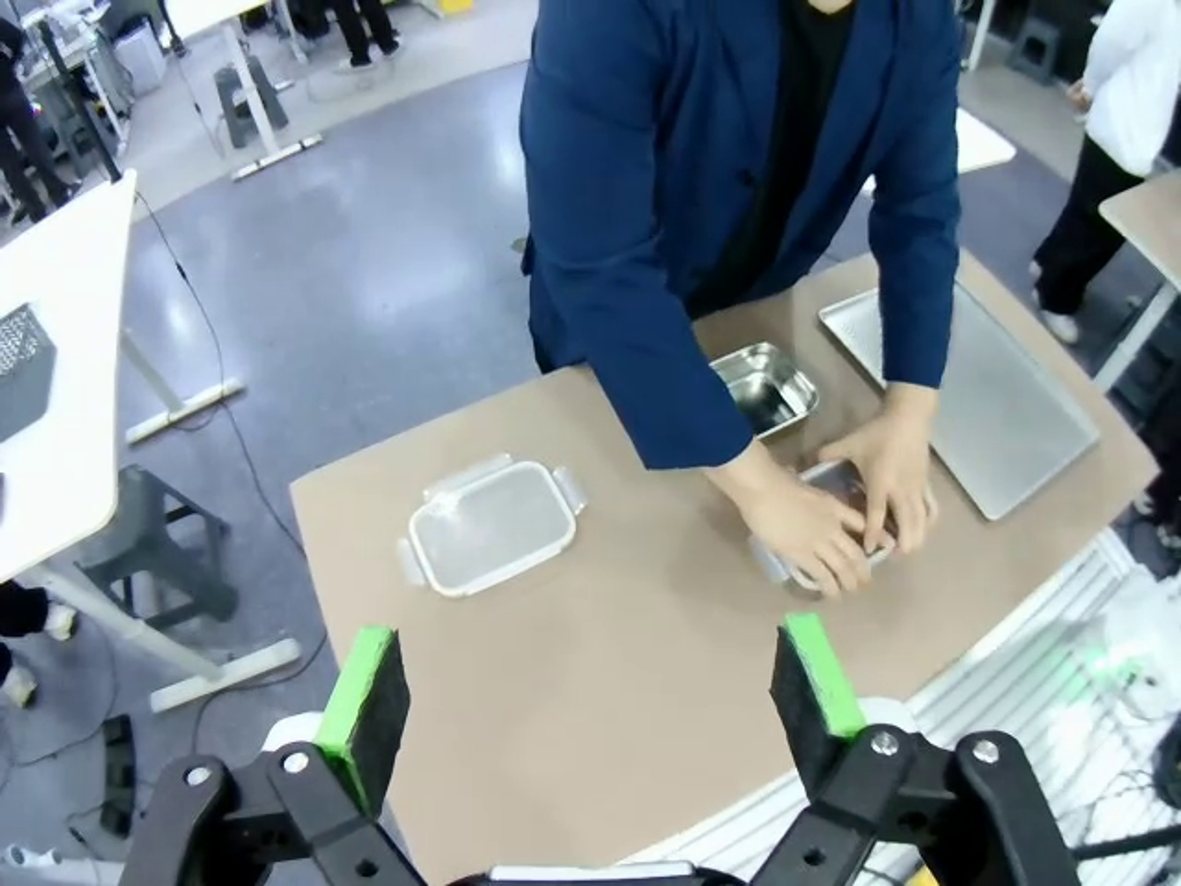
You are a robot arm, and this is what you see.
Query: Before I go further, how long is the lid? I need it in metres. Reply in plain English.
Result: In real life, the lid is about 0.225 m long.
